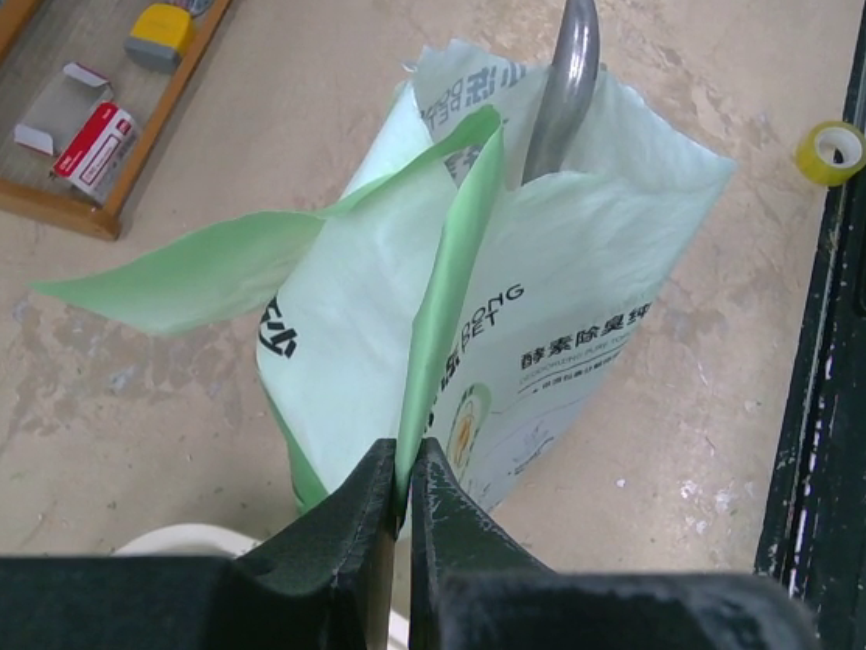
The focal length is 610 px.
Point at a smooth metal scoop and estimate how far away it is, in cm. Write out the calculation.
Pixel: (572, 80)
Edges: (548, 83), (591, 94)
Apparent size = √((591 - 548)² + (94 - 83)²) = 44 px
Real size ≈ 1.9 cm
Depth = focal length × real size / apparent size = 610 × 1.9 / 44 = 26.3 cm
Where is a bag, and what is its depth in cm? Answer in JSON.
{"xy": [448, 305], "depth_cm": 13.9}
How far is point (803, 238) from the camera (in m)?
0.46
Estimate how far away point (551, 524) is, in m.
0.41
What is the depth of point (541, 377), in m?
0.28
